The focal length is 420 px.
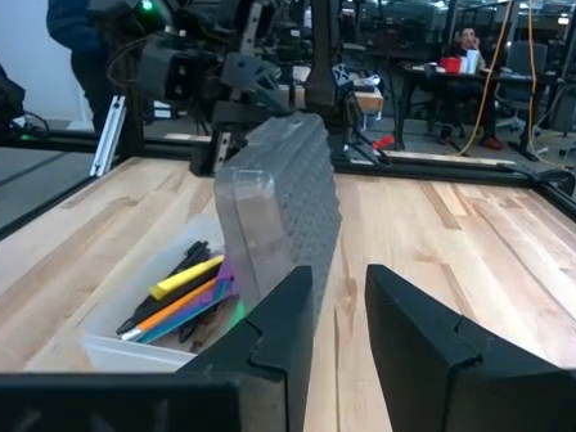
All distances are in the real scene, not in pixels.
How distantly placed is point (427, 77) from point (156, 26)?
127.21 inches

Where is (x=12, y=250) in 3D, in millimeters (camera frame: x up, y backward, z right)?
(-38, -471, -302)

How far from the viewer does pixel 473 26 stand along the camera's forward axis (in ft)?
10.999

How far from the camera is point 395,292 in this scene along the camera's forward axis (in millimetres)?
87

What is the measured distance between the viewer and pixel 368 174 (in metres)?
0.755

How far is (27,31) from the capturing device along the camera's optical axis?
3.247m

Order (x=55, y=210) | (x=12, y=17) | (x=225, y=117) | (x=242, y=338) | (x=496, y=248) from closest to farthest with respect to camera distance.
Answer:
(x=242, y=338) → (x=225, y=117) → (x=496, y=248) → (x=55, y=210) → (x=12, y=17)

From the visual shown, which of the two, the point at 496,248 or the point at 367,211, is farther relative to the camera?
the point at 367,211

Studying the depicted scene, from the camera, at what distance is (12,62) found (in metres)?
3.330

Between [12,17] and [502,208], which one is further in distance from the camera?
[12,17]

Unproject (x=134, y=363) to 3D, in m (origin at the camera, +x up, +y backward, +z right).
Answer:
(-0.103, -0.295, -0.107)

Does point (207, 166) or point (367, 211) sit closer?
point (207, 166)

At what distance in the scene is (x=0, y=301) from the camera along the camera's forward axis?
0.388 metres

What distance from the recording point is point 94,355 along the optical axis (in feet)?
0.998

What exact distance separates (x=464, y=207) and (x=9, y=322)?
0.585 m

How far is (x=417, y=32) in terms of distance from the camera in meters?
3.471

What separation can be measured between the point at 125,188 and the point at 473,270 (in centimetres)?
51.4

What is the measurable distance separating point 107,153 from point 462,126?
350.7 cm

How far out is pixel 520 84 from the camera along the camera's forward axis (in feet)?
10.522

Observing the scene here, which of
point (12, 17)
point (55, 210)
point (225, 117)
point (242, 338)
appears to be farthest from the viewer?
point (12, 17)

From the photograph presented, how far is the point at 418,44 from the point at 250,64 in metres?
3.541

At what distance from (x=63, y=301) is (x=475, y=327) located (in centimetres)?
40.4

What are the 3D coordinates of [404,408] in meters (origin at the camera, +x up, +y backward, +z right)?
(-0.037, -0.078, 0.022)
